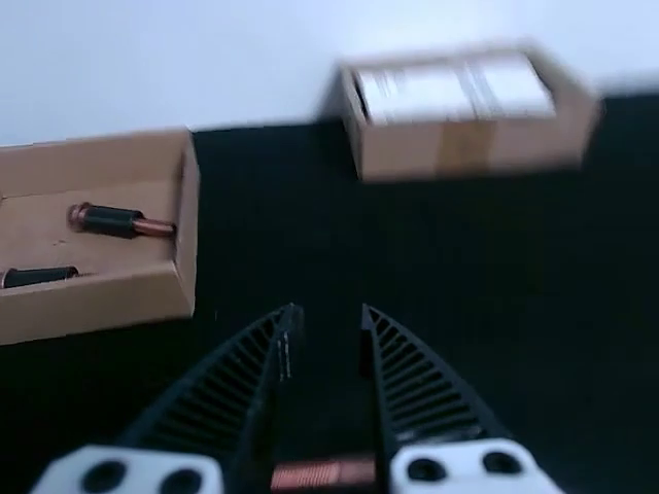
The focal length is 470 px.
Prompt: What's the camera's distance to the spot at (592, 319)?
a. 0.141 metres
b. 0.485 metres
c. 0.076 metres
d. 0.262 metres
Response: d.

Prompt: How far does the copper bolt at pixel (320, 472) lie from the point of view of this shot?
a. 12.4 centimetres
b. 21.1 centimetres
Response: b.

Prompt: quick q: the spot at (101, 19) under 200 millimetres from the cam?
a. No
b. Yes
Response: a.

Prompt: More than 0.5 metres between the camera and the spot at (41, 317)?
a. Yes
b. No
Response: b.

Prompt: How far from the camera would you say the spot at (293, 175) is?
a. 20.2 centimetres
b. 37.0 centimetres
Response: b.

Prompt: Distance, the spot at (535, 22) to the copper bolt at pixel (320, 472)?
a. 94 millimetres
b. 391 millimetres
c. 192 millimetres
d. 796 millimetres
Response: b.

